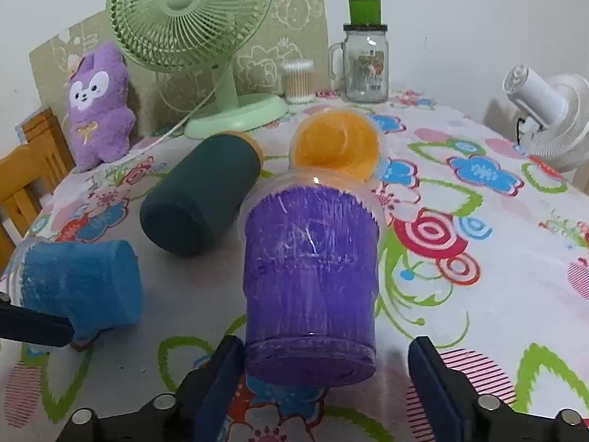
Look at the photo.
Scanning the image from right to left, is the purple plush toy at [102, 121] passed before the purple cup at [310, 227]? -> no
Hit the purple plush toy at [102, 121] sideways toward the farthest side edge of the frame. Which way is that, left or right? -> right
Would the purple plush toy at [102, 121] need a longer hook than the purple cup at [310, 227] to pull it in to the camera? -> yes
